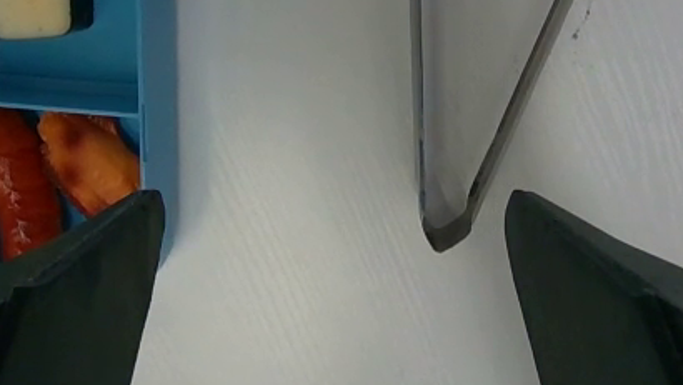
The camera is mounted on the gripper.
If a grasp were aimed at the exact centre of this view, on which side of the red sausage would the gripper close, right or left?
[A] right [B] left
=> A
To reach the red sausage from the image centre, should the gripper move away from or towards the image's right edge?
[A] towards [B] away from
=> B
